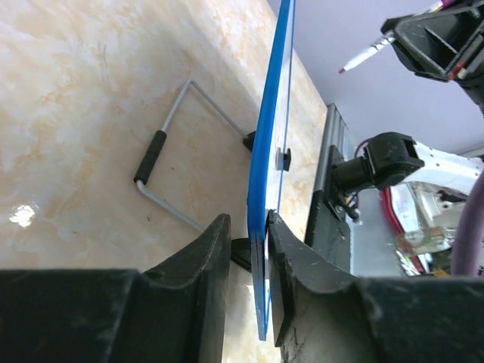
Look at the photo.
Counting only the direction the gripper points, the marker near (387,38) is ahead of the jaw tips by 8.9 inches.
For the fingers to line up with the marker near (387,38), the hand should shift 5.6 inches to the right.
